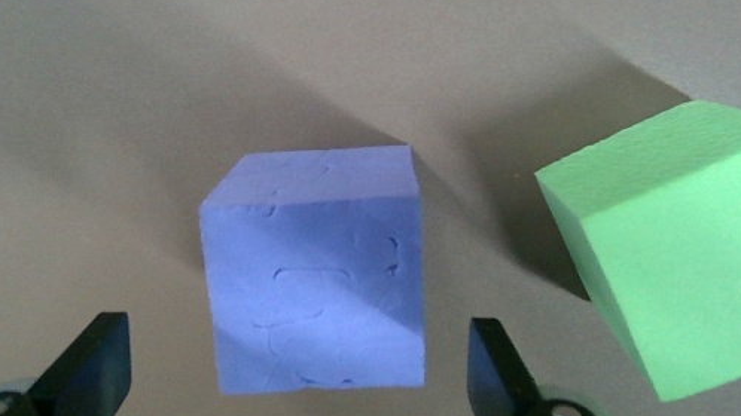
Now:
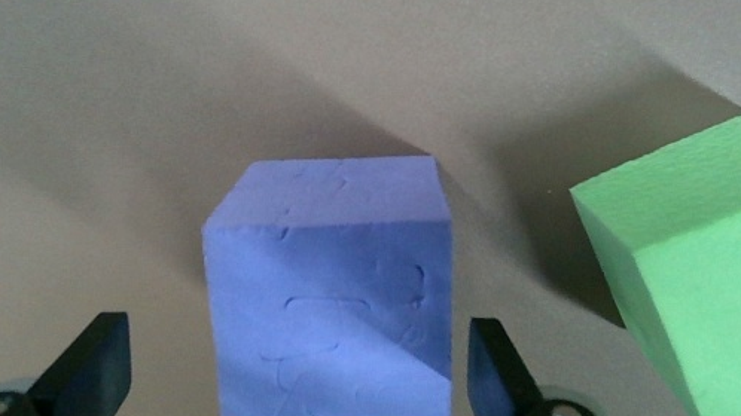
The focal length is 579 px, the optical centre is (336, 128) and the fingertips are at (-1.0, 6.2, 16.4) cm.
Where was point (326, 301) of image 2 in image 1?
[311, 272]
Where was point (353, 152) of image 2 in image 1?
[336, 143]
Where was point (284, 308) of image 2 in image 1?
[273, 278]
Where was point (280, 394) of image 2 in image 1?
[271, 358]
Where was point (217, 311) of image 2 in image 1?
[213, 283]
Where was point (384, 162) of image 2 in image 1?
[364, 151]
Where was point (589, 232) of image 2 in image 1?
[553, 211]
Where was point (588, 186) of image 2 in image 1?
[550, 169]
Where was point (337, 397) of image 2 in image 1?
[322, 359]
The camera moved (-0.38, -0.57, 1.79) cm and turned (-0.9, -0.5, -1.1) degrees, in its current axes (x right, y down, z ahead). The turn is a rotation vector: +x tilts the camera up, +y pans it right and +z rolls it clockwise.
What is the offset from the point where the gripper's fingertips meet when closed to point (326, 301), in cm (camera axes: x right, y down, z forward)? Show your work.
In image 1: (311, 272)
Lens distortion: small
With the camera's turn undone = (311, 272) rotated by (0.9, 0.5, 1.1) degrees = (313, 262)
Shift in y = 262 - 301 = -39 px
Pixels from centre = 262 - 128 = 134 px
Depth = (focal length × move down - pixels from centre × move ahead) / shift = (579 × (-0.57) - 134 × 1.79) / (-39) = (-330.03 - 239.86) / (-39) = -569.89 / (-39) = 14.6 cm
Right of the camera = (x - centre x) × depth / focal length = (326 - 336) × 14.6 / 579 = -0.3 cm
Down from the camera = (y - centre y) × depth / focal length = (301 - 128) × 14.6 / 579 = 4.4 cm
From the fingertips = (right, down, depth) - fingertips = (-0.3, 4.4, 14.6) - (-1.0, 6.2, 16.4) = (0.7, -1.8, -1.8) cm
Between the fingers? no
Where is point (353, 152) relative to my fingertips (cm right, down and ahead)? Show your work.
In image 1: (336, 143)
Lens distortion: small
With the camera's turn undone = (336, 143) rotated by (0.9, 0.5, 1.1) degrees = (341, 134)
Shift in y = 134 - 152 = -18 px
Pixels from centre = 134 - 128 = 6 px
Depth = (focal length × move down - pixels from centre × move ahead) / shift = (579 × (-0.57) - 6 × 1.79) / (-18) = (-330.03 - 10.74) / (-18) = -340.77 / (-18) = 18.9 cm
Right of the camera = (x - centre x) × depth / focal length = (353 - 336) × 18.9 / 579 = 0.6 cm
Down from the camera = (y - centre y) × depth / focal length = (152 - 128) × 18.9 / 579 = 0.8 cm
From the fingertips = (right, down, depth) - fingertips = (0.6, 0.8, 18.9) - (-1.0, 6.2, 16.4) = (1.6, -5.4, 2.5) cm
Between the fingers? no
